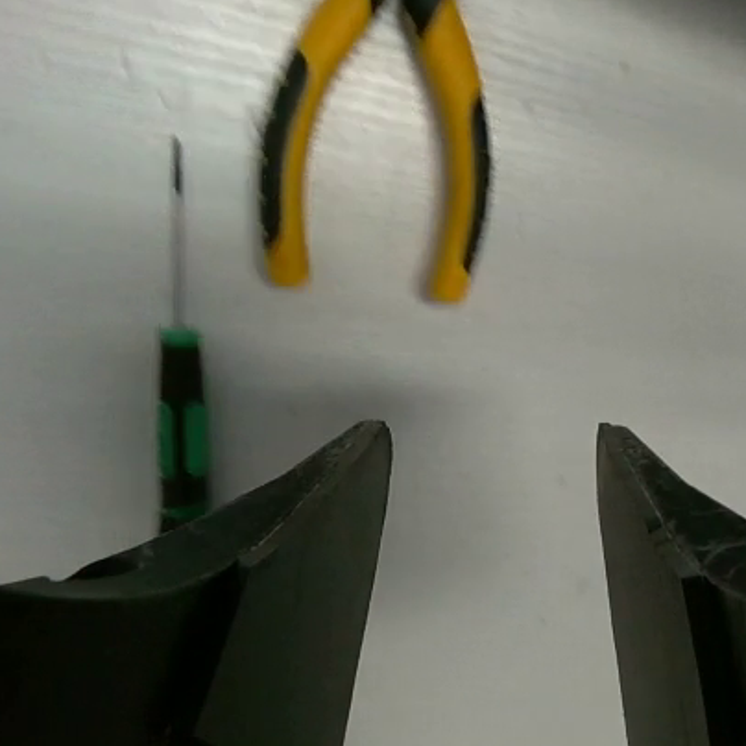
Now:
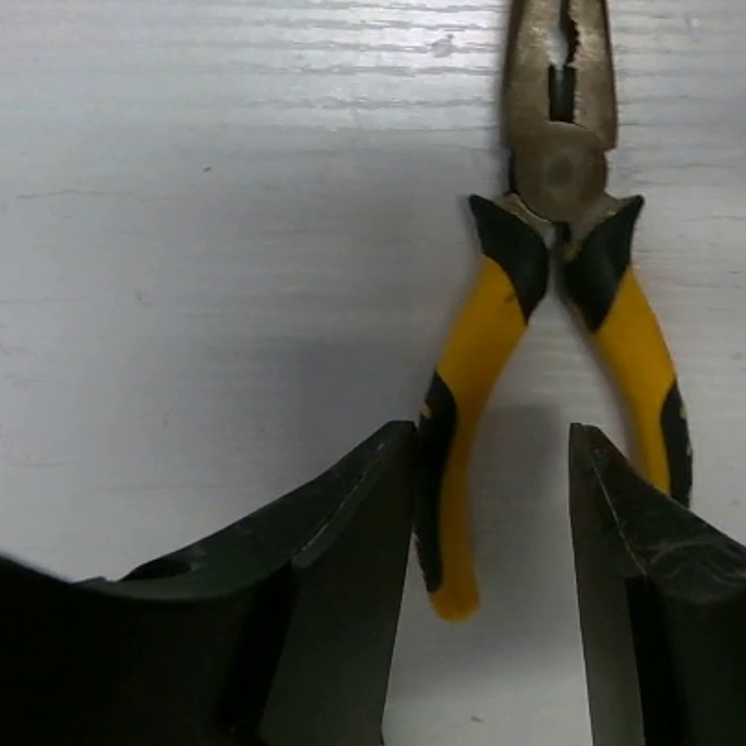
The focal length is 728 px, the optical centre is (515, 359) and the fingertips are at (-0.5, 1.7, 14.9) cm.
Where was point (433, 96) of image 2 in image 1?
out of view
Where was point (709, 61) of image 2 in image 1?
out of view
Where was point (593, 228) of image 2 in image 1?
out of view
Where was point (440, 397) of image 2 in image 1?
[296, 67]
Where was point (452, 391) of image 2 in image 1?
[307, 60]
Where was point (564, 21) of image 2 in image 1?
out of view
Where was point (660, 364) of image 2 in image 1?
[469, 71]
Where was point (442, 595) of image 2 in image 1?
[274, 253]
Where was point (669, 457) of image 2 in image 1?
[473, 152]
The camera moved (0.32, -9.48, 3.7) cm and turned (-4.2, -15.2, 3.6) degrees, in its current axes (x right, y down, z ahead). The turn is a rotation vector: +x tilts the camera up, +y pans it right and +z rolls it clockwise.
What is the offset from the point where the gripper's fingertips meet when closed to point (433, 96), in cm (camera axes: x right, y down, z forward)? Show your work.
Match in image 1: out of view, so can't triangulate
Depth ~ 14.6 cm
Right of the camera = (x - centre x) * depth / focal length = (433 - 515) * 14.6 / 728 = -1.6 cm
Down from the camera = (y - centre y) * depth / focal length = (96 - 359) * 14.6 / 728 = -5.3 cm
Offset = (right, down, depth) - fingertips = (-1.6, -5.3, 14.6) - (-0.5, 1.7, 14.9) = (-1.1, -7.0, -0.3) cm
Would closing now pinch that exact spot? no
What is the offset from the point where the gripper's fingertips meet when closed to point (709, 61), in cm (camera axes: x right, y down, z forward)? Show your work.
Match in image 1: out of view, so can't triangulate
Depth ~ 15.0 cm
Right of the camera = (x - centre x) * depth / focal length = (709 - 515) * 15.0 / 728 = 4.0 cm
Down from the camera = (y - centre y) * depth / focal length = (61 - 359) * 15.0 / 728 = -6.1 cm
Offset = (right, down, depth) - fingertips = (4.0, -6.1, 15.0) - (-0.5, 1.7, 14.9) = (4.5, -7.8, 0.1) cm
Would closing now pinch that exact spot? no
